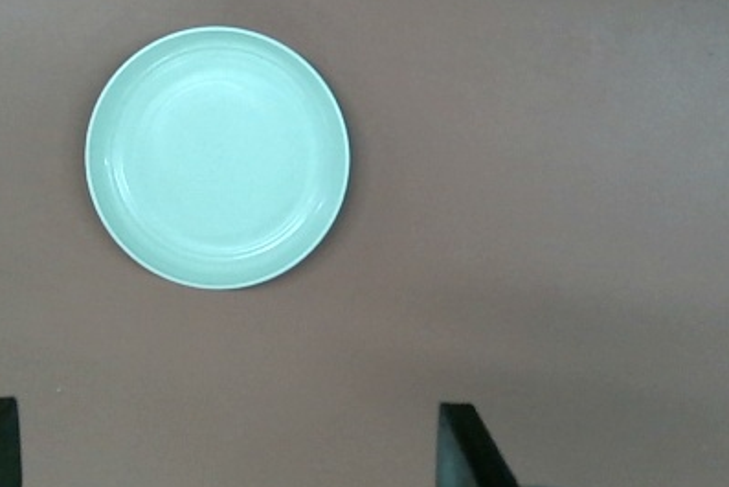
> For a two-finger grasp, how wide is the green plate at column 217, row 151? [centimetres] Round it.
20 centimetres.
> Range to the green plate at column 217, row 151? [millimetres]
552 millimetres.
